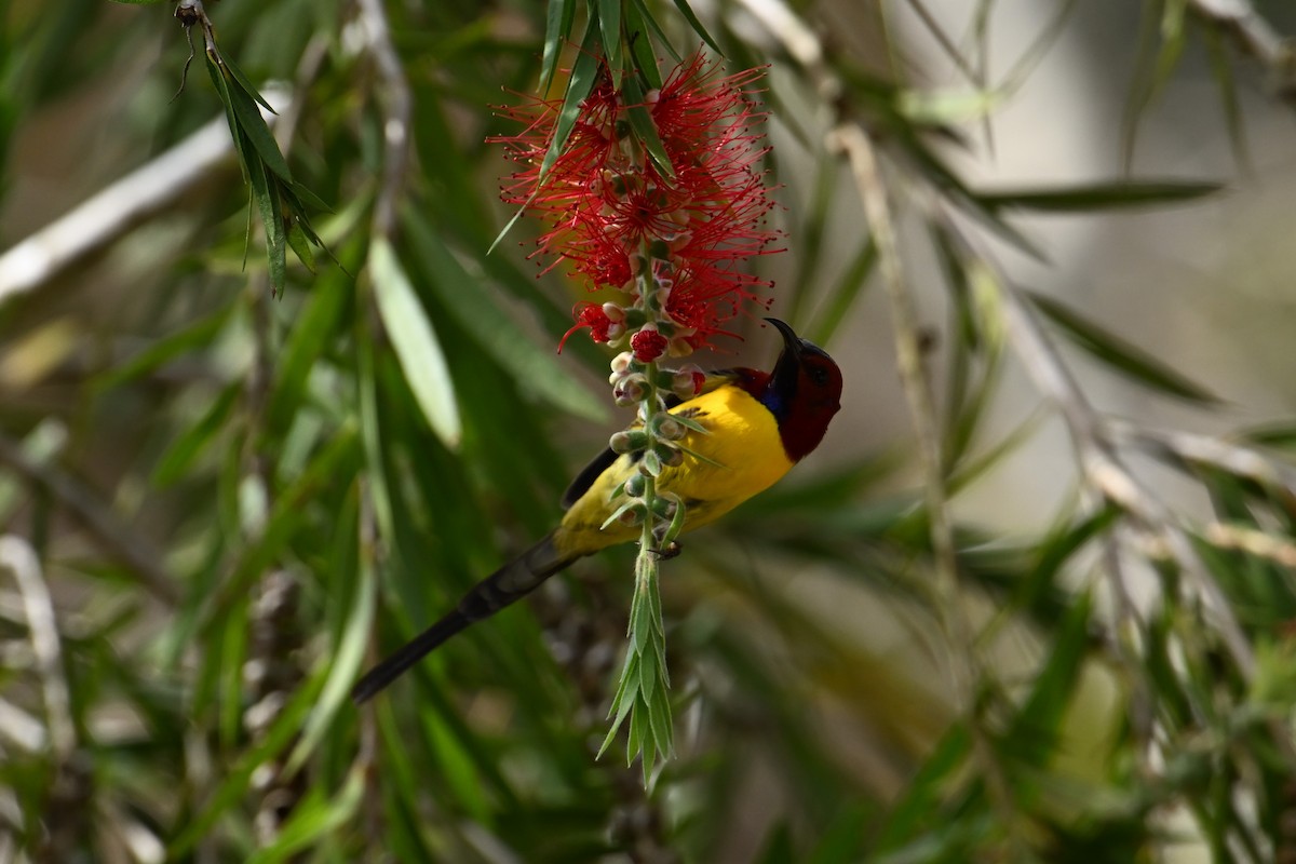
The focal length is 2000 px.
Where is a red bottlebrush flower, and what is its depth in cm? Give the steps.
Position in the image: (650, 199)
Edge pixels: (521, 108), (767, 284)
Span in the image = √((767 - 521)² + (284 - 108)²) = 302 px
Physical span ≈ 6.4 cm
Depth = focal length · physical span / span in the image = 2000 · 6.4 / 302 = 42.4 cm
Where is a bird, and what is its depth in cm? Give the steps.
Position in the image: (698, 481)
Edge pixels: (351, 690), (837, 368)
Span in the image = √((837 - 351)² + (690 - 368)²) = 583 px
Physical span ≈ 14.0 cm
Depth = focal length · physical span / span in the image = 2000 · 14.0 / 583 = 48.0 cm
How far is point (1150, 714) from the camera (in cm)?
68.2
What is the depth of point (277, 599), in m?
0.698
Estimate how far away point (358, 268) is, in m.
0.622
